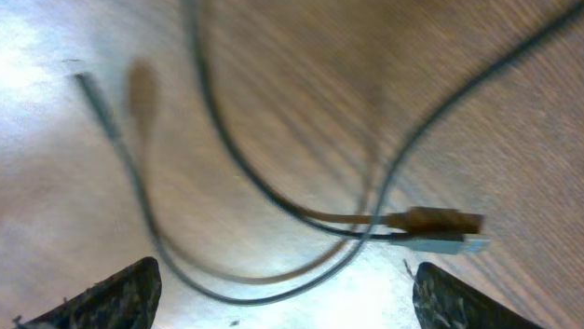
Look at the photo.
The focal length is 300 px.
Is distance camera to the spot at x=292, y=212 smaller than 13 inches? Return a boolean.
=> true
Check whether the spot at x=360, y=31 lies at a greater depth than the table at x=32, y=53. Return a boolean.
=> false
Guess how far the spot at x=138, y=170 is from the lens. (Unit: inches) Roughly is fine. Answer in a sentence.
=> Measured from the camera, the spot at x=138, y=170 is 7 inches away.
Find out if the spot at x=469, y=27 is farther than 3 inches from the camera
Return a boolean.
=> true
